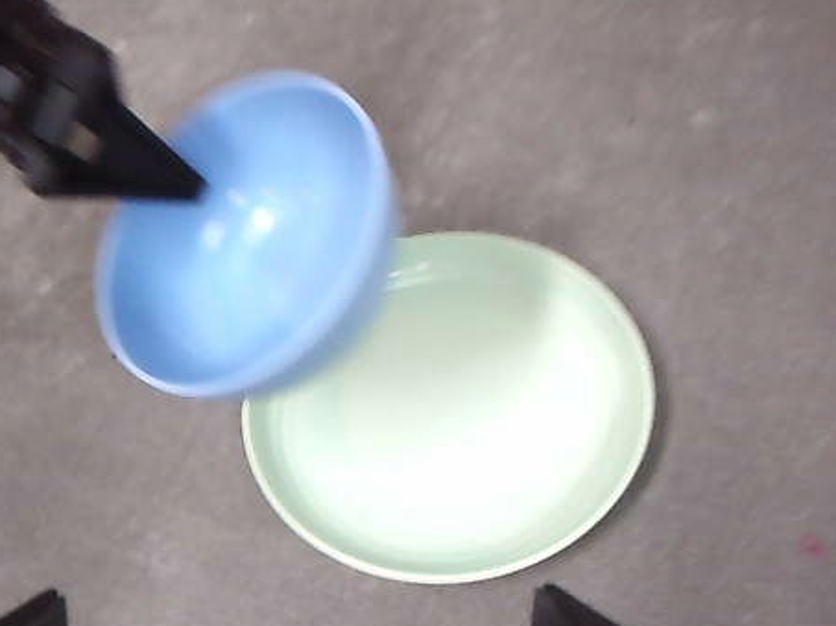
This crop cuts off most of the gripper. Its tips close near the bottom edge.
- the green plate located at (478, 431) L/R of the fingertips: right
- the green plate located at (478, 431) forward separation from the gripper tips along the tool axis: 29.0 centimetres
- the blue bowl located at (237, 288) distance along gripper axis: 29.2 centimetres
- L/R offset from the fingertips to the blue bowl located at (237, 288): left: 3.0 centimetres
